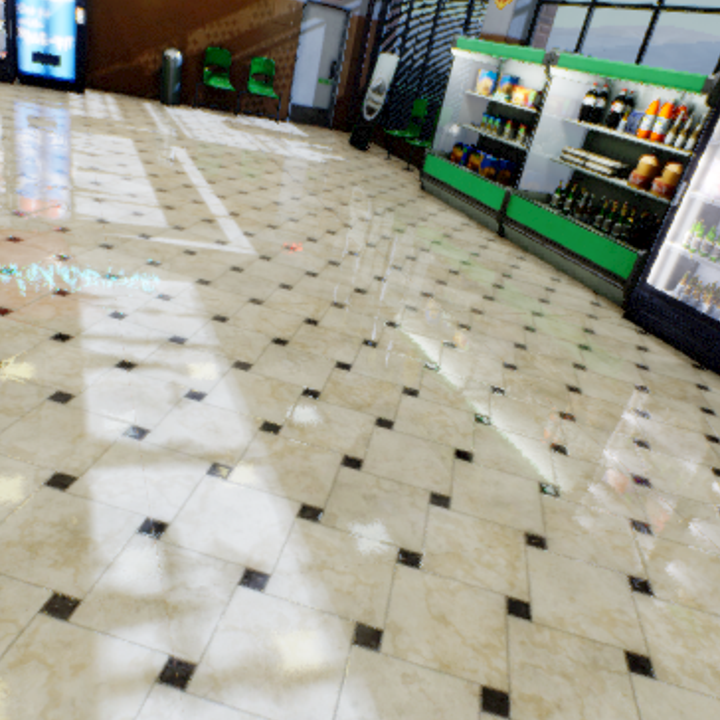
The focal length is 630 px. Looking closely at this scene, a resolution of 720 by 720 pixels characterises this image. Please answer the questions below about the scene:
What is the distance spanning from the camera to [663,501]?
10.7 feet

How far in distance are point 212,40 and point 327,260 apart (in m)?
8.74

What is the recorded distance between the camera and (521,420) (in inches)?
146

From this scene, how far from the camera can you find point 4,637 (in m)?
1.81

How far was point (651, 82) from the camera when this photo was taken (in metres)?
5.83

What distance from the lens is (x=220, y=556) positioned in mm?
2267

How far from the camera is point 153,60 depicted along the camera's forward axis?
39.4 feet

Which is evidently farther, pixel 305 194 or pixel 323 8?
pixel 323 8

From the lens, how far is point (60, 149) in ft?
23.8

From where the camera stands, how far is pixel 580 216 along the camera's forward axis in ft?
22.9

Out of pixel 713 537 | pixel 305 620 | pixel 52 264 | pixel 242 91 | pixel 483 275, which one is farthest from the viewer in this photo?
pixel 242 91

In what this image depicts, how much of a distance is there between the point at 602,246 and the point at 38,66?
9.64 m

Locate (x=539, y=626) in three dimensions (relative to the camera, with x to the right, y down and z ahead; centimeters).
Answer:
(65, 98, 230)

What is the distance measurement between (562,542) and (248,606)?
1.43m

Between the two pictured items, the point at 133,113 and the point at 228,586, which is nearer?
the point at 228,586

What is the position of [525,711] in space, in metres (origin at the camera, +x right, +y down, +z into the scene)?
(0.52, 1.11, 1.97)

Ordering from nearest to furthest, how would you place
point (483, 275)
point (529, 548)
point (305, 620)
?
1. point (305, 620)
2. point (529, 548)
3. point (483, 275)

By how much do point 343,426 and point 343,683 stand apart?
1.48 m

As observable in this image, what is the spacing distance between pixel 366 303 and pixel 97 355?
2155mm

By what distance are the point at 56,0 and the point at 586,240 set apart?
30.6 ft

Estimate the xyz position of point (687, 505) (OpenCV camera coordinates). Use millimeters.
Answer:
(1676, 752, 3264)

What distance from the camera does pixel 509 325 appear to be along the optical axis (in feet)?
16.8

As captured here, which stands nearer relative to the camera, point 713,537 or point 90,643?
point 90,643
